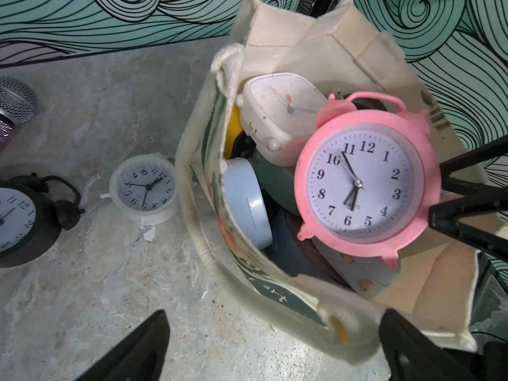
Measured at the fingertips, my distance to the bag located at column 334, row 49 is 9 in.
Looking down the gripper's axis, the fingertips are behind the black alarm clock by 5 in.
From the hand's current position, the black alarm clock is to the left.
